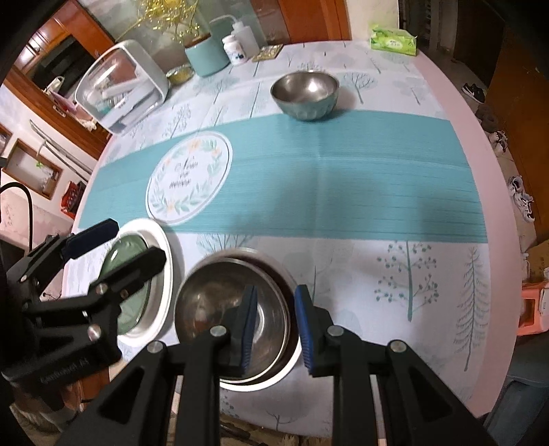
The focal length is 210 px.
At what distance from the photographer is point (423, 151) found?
0.23 metres

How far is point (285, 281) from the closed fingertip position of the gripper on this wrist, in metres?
0.06

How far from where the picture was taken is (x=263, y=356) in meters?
0.16

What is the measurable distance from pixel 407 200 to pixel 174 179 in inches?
15.11

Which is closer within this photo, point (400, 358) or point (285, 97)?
point (400, 358)

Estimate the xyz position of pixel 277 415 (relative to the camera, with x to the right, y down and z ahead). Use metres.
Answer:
(0.003, 0.218, 0.187)

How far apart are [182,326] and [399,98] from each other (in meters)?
0.48

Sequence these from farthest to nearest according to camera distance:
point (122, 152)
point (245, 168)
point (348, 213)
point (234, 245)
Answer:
point (122, 152) → point (245, 168) → point (234, 245) → point (348, 213)

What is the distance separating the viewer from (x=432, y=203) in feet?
0.70

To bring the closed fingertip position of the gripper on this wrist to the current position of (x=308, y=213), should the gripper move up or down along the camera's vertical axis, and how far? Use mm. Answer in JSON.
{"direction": "up", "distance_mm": 65}

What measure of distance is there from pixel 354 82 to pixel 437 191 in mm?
272

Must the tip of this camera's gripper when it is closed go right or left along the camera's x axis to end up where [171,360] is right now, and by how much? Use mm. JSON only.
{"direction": "left", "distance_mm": 41}

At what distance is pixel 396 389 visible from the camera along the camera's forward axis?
0.05m

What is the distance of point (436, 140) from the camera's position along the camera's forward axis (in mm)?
233

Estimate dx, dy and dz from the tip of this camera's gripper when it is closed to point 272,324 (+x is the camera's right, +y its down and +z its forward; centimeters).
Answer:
(-0.4, 3.8, 3.7)

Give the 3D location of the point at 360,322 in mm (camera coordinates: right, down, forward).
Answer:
(92, 94, 201)

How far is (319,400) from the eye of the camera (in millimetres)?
183

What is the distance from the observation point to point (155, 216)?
0.34m

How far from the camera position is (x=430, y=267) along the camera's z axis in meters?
0.19

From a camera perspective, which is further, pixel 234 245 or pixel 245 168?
pixel 245 168

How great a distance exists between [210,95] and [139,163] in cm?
24.6

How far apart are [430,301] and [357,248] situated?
111 mm

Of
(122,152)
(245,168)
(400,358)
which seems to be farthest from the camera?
(122,152)

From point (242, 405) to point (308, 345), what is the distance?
221 millimetres

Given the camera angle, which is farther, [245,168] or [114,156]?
[114,156]

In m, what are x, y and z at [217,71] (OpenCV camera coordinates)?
(-0.175, -0.499, 0.470)

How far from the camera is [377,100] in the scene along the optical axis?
28.5cm
